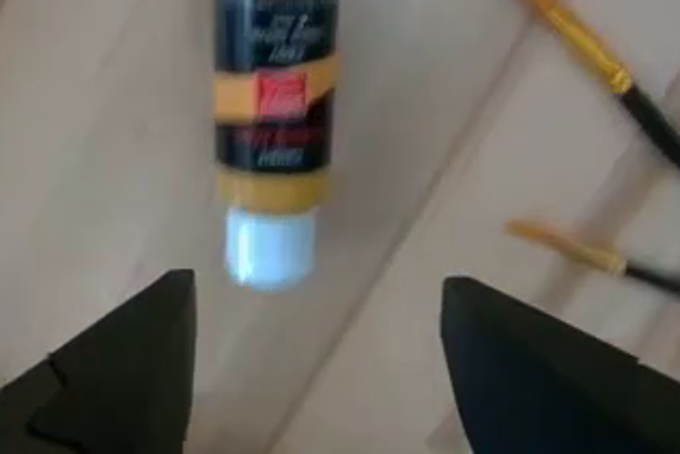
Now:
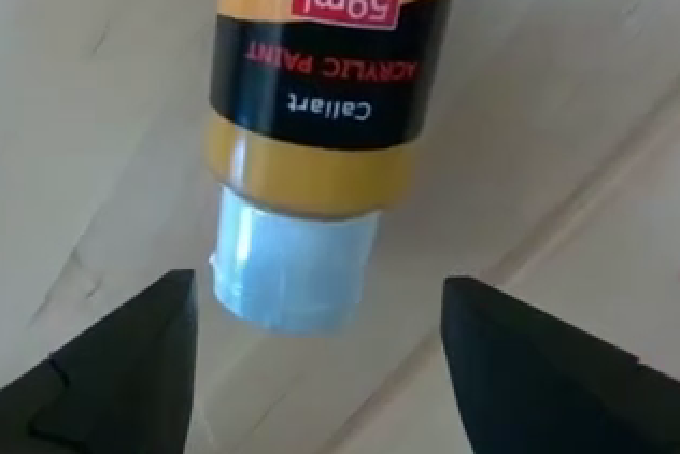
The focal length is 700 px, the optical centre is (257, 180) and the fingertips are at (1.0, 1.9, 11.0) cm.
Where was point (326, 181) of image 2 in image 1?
[285, 194]
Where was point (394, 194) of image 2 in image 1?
[324, 195]
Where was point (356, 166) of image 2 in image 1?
[301, 184]
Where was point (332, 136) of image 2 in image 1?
[283, 169]
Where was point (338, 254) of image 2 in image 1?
[299, 235]
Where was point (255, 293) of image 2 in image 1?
[254, 264]
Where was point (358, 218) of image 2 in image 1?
[307, 212]
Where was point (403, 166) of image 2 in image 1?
[327, 180]
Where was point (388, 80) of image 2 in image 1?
[308, 138]
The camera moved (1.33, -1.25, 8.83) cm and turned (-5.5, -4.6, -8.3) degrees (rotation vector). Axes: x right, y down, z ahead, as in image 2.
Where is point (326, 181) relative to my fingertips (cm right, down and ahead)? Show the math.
Same point in image 1: (285, 194)
Lens distortion: small
Without the rotation = (285, 194) rotated by (5.5, 4.6, 8.3) degrees = (344, 135)
Shift in y = 135 - 181 = -46 px
Pixels from centre = 135 - 180 = -45 px
Depth = (focal length · move down - pixels from centre · move ahead) / shift = (700 · (-1.25) - (-45) · 8.83) / (-46) = (-875 - (-397.35)) / (-46) = -477.65 / (-46) = 10.4 cm
Right of the camera = (x - centre x) · depth / focal length = (326 - 257) · 10.4 / 700 = 1.0 cm
Down from the camera = (y - centre y) · depth / focal length = (181 - 180) · 10.4 / 700 = 0.0 cm
Offset = (right, down, depth) - fingertips = (1.0, 0.0, 10.4) - (1.0, 1.9, 11.0) = (0.0, -1.9, -0.6) cm
If I closed now, would that point be between the fingertips? no
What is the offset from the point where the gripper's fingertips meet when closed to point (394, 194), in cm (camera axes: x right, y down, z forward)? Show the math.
Same point in image 1: (324, 195)
Lens distortion: small
Without the rotation = (324, 195) rotated by (5.5, 4.6, 8.3) degrees = (383, 141)
Shift in y = 141 - 194 = -53 px
Pixels from centre = 141 - 180 = -39 px
Depth = (focal length · move down - pixels from centre · move ahead) / shift = (700 · (-1.25) - (-39) · 8.83) / (-53) = (-875 - (-344.37)) / (-53) = -530.63 / (-53) = 10.0 cm
Right of the camera = (x - centre x) · depth / focal length = (394 - 257) · 10.0 / 700 = 2.0 cm
Down from the camera = (y - centre y) · depth / focal length = (194 - 180) · 10.0 / 700 = 0.2 cm
Offset = (right, down, depth) - fingertips = (2.0, 0.2, 10.0) - (1.0, 1.9, 11.0) = (1.0, -1.7, -1.0) cm
If I closed now, would that point be between the fingertips? no
